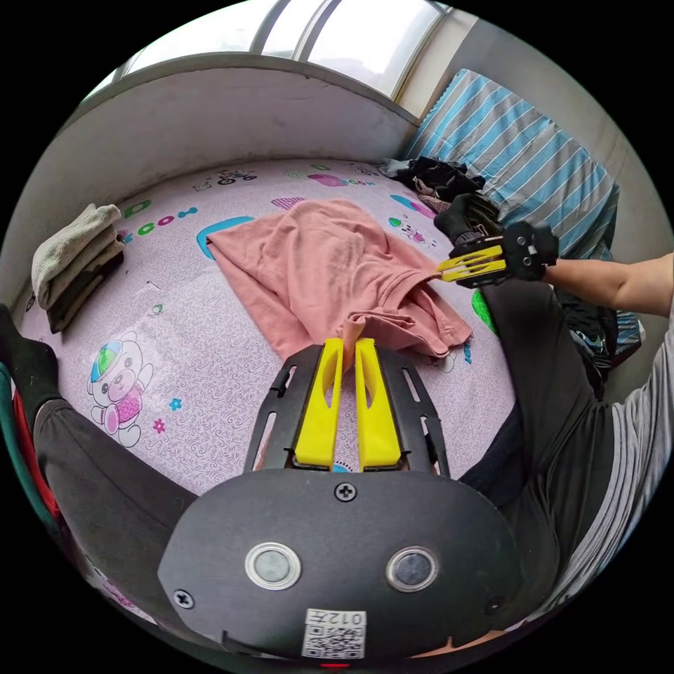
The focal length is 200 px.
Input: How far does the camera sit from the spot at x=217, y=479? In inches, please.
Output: 7.0
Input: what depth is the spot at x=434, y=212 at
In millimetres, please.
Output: 840
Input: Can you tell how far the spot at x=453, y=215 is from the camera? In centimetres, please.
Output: 66.6
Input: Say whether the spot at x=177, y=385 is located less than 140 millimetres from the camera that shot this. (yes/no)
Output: no
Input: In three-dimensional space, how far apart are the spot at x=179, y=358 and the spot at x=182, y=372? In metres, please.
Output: 0.022
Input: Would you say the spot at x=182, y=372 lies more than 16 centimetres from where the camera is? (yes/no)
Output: yes
